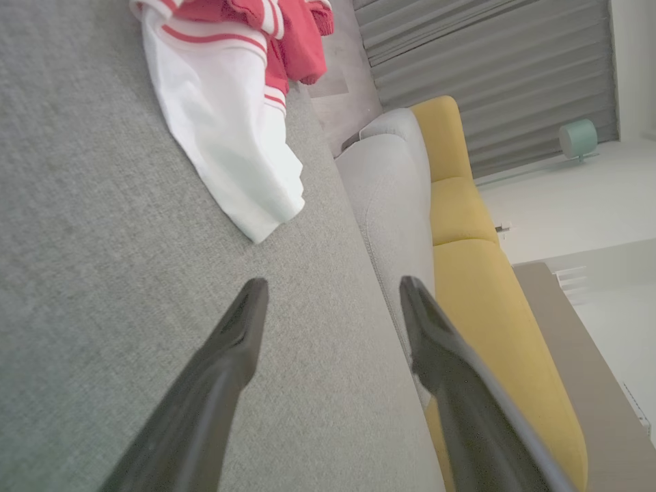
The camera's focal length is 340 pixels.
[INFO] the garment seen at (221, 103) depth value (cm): 17.2
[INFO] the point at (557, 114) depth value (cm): 318.8
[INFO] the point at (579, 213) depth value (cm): 216.5
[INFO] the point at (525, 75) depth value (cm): 311.5
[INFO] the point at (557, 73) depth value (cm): 304.4
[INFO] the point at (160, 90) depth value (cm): 15.3
